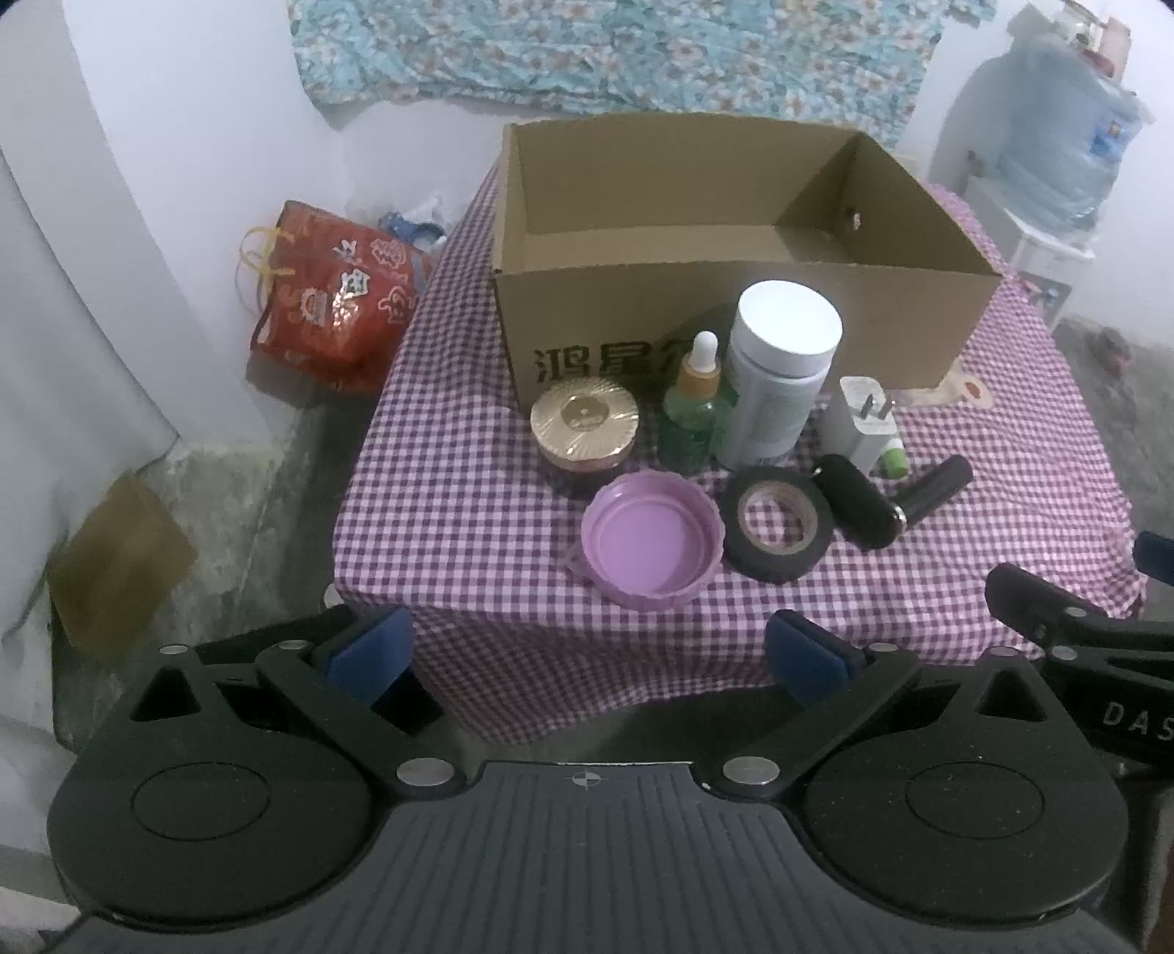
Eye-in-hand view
[INFO] estimated width of the purple cup: 7 cm
[INFO] farther from viewpoint the purple cup vs the cardboard box located at (637, 227): the cardboard box
